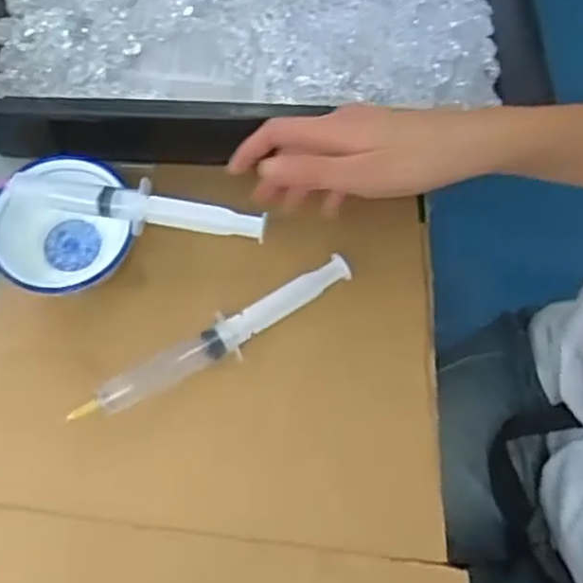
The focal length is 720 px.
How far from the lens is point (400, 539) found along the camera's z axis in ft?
1.552

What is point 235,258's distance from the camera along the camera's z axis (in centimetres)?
49.3

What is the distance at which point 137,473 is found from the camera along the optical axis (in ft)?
1.517

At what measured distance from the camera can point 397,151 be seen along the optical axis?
1.286 feet

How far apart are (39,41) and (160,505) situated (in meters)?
0.341

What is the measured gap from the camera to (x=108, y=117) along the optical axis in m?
0.453

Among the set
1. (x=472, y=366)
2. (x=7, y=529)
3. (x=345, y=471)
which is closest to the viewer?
(x=7, y=529)

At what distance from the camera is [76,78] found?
20.82 inches

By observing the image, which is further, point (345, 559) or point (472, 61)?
point (472, 61)

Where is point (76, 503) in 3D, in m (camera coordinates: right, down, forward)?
(-0.132, 0.127, 0.452)

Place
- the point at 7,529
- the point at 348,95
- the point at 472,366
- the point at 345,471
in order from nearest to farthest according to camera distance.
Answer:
the point at 7,529 < the point at 345,471 < the point at 348,95 < the point at 472,366

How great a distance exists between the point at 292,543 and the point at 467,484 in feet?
0.570

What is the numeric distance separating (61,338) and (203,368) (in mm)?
97

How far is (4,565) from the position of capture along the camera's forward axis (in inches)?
17.28

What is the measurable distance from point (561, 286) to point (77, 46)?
44.9 centimetres

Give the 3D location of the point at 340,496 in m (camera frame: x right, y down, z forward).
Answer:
(0.028, 0.124, 0.481)

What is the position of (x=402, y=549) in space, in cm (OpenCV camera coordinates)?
(6.3, 14.9, 46.9)

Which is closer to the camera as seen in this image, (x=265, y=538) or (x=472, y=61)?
(x=265, y=538)

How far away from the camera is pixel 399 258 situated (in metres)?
0.511

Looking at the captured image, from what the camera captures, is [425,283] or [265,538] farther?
[425,283]

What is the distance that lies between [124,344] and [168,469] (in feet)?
0.278

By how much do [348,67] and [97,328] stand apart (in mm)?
269

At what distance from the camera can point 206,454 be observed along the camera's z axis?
0.472 meters
